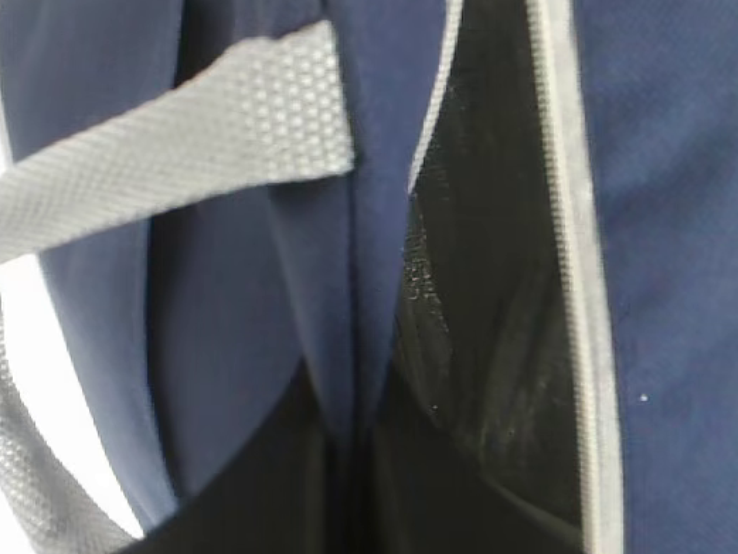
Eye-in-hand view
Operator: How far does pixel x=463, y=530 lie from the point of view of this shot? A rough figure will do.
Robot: 7 centimetres
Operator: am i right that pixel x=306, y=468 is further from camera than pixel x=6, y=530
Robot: No
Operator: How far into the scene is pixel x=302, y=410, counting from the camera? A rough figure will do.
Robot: 10 centimetres
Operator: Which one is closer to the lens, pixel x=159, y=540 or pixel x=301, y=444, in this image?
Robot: Pixel x=159, y=540
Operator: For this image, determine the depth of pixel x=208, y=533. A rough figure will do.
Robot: 7 centimetres
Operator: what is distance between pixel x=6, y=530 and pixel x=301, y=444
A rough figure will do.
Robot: 19 centimetres
